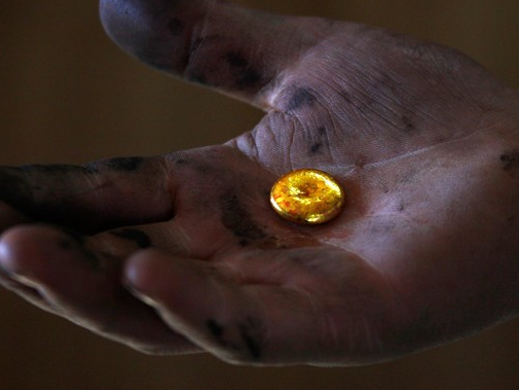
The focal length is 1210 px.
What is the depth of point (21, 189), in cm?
30.4
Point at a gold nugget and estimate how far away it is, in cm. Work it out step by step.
Pixel: (307, 197)
Edge pixels: (270, 195), (342, 199)
Size in the image = √((342 − 270)² + (199 − 195)²) = 72 px
Physical size ≈ 2.0 cm
Distance from the camera = focal length × physical size ÷ size in the image = 1210 × 2.0 ÷ 72 = 33.6 cm
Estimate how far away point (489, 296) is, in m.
0.311
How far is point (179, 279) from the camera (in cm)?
27.6
